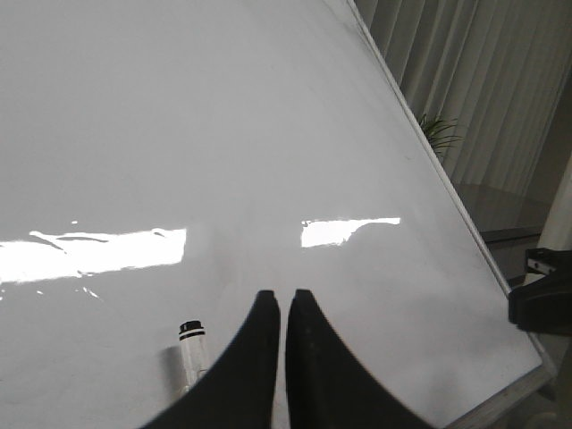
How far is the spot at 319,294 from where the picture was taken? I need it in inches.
around 15.0 in
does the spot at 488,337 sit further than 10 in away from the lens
yes
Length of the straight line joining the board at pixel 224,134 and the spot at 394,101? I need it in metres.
around 0.373 m
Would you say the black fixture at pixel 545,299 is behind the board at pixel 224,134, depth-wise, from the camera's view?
no
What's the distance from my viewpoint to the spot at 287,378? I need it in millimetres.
around 108 mm
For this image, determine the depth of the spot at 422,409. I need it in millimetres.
around 385 mm
